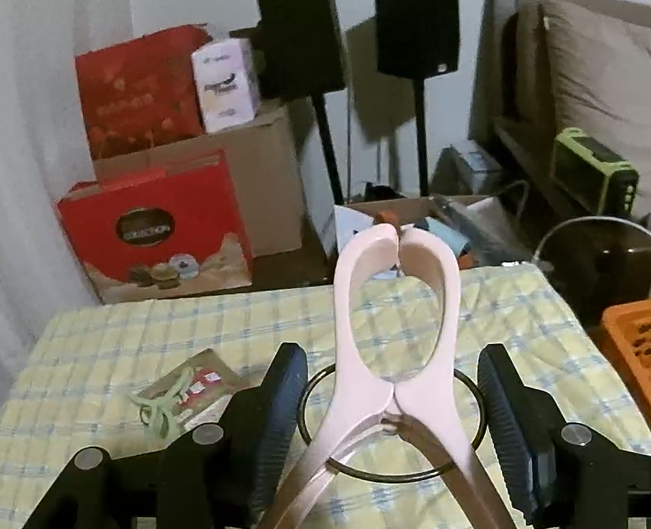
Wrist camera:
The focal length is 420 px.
pixel 483,224 depth value:
29.4 inches
pixel 390,494 depth value:
9.4 inches
pixel 83,334 depth value:
16.8 inches
pixel 477,183 depth value:
35.0 inches
pixel 60,110 depth value:
23.8 inches
pixel 46,219 depth value:
20.9 inches
depth of pixel 369,73:
39.9 inches
